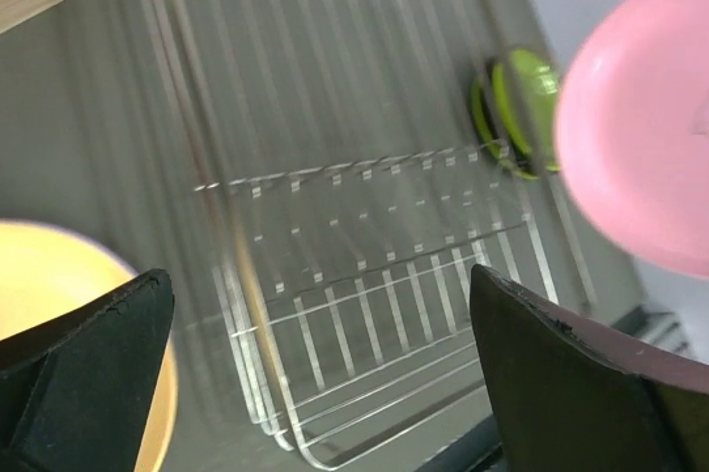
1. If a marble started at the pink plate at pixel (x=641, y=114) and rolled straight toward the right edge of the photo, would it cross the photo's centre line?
no
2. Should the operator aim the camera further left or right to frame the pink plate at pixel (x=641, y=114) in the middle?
right
